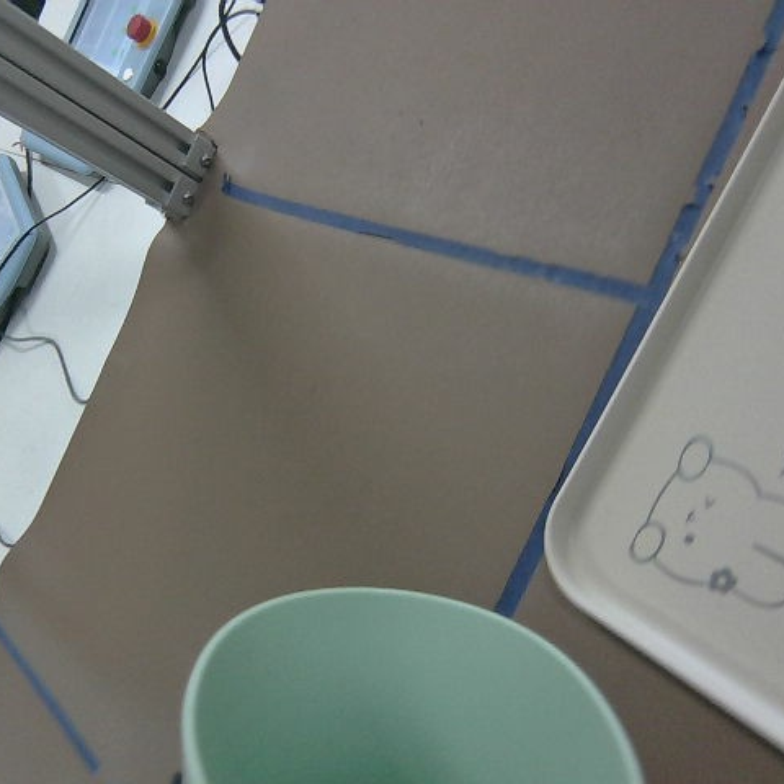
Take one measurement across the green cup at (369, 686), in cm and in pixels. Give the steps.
Real size ~ 8.8 cm
Edge pixels: (188, 686), (593, 686)
Size in the image = 593 - 188 = 405 px
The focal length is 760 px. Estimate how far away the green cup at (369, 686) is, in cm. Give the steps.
Depth = focal length * real size / size in the image = 760 * 8.8 / 405 = 16.5 cm
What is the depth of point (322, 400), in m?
0.460
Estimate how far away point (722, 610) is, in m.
0.296
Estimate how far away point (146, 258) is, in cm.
63.4
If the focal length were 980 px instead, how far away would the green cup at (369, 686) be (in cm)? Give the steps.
Depth = focal length * real size / size in the image = 980 * 8.8 / 405 = 21.3 cm
